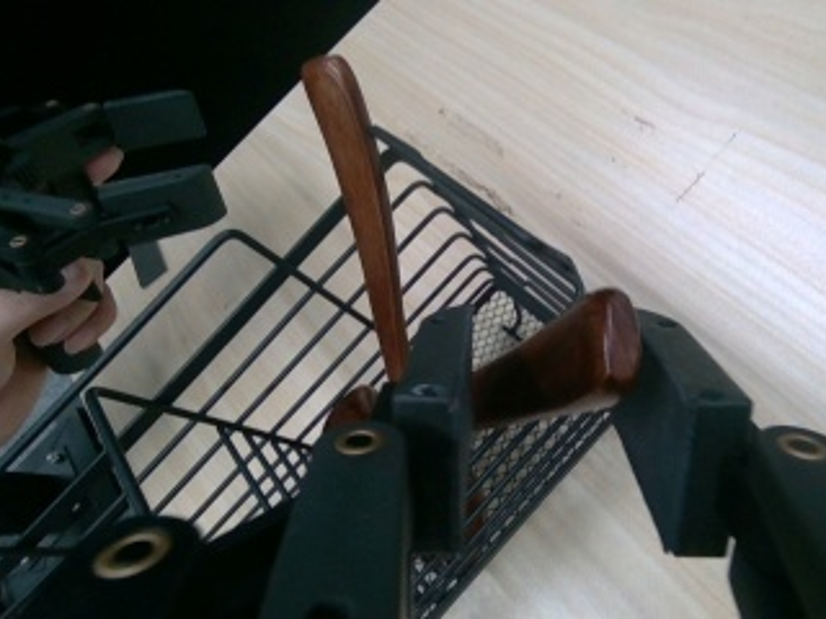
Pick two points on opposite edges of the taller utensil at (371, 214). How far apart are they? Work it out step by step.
Actual size ≈ 1.2 cm
Edges: (350, 220), (390, 209)
Size in pixels = √((390 − 350)² + (220 − 209)²) = 41 px
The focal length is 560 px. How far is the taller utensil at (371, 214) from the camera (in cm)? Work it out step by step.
Depth = focal length × actual size / size in pixels = 560 × 1.2 / 41 = 16.4 cm
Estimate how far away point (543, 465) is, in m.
0.216
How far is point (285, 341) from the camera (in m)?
0.319
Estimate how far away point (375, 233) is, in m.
0.162
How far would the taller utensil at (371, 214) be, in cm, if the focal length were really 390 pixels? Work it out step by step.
Depth = focal length × actual size / size in pixels = 390 × 1.2 / 41 = 11.4 cm
